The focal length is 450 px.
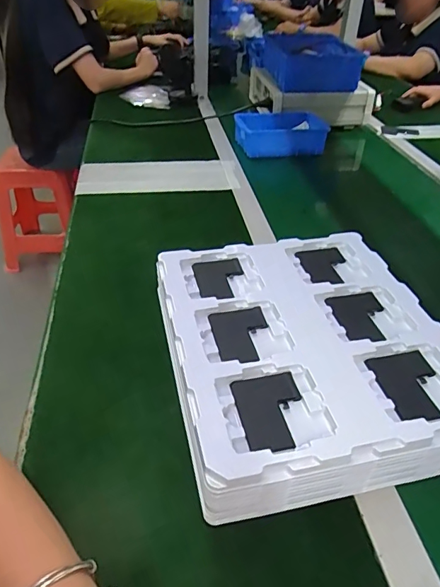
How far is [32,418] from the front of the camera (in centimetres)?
45.6

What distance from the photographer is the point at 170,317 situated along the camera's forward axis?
49.3cm

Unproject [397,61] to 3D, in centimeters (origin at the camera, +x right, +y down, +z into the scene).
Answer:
(69.0, -89.8, 175.7)

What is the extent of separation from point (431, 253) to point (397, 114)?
0.89 metres

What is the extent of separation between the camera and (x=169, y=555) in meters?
0.36

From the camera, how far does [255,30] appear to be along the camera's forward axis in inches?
95.81

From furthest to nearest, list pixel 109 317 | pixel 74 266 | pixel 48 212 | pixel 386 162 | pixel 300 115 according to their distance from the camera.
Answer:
pixel 48 212
pixel 386 162
pixel 300 115
pixel 74 266
pixel 109 317

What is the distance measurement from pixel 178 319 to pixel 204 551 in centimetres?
22.0

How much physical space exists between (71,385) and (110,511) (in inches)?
5.94

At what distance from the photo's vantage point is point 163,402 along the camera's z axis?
1.544ft

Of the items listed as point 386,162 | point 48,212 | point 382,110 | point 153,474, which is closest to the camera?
point 153,474

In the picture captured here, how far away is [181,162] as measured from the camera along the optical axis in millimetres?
1003

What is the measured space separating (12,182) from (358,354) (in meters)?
1.75

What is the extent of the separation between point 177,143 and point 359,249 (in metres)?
0.71

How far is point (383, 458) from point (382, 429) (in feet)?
0.08

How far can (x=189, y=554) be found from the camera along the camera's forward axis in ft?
1.18

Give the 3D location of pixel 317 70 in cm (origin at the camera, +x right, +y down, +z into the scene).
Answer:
(24.4, -55.7, 113.1)

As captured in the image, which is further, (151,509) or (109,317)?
(109,317)

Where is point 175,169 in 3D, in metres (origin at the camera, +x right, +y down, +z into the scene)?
(-0.095, -0.267, 0.976)

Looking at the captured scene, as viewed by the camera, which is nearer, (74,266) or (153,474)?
(153,474)

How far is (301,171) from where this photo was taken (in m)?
1.22

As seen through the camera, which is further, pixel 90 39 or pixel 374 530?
pixel 90 39

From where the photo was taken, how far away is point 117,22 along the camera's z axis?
2.07 m
